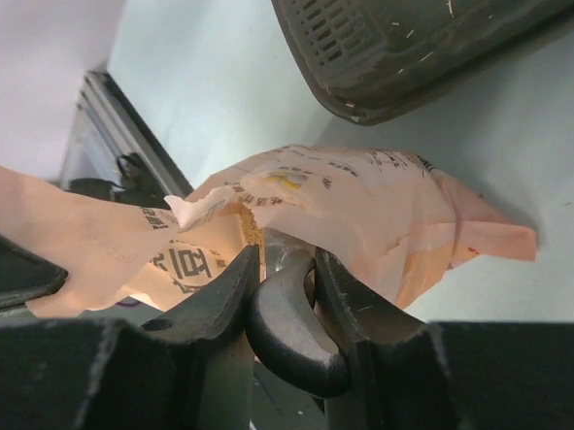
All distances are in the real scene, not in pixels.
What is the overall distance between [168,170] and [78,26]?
300 millimetres

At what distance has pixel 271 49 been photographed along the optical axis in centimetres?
42.0

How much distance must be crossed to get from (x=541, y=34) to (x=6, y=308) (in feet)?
1.039

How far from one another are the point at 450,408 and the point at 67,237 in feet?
0.685

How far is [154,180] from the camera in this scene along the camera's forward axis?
1.921 feet

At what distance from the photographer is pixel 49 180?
0.820 m

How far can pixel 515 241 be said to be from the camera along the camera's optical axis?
10.58 inches

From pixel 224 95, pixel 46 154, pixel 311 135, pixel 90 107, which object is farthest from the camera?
pixel 46 154

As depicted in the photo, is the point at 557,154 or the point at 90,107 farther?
the point at 90,107

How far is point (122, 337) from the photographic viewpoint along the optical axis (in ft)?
0.120

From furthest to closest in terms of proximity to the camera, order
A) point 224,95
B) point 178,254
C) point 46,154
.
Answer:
point 46,154 > point 224,95 > point 178,254

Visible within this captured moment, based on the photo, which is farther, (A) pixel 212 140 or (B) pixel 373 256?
(A) pixel 212 140

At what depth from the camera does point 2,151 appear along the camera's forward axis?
70.8cm

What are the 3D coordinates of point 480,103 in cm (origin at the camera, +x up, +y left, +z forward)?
(8.8, -15.2, 29.3)

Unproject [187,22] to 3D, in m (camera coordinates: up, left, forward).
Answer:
(0.258, 0.133, 0.505)

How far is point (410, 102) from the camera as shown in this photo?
26.5 cm

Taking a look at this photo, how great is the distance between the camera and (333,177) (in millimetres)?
186

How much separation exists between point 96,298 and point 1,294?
3.9 cm

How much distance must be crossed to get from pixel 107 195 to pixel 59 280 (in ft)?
1.135

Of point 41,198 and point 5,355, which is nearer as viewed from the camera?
point 5,355

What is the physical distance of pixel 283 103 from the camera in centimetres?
41.8

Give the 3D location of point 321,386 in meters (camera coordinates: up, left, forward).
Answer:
(-0.035, -0.007, 0.077)

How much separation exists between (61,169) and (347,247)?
839mm
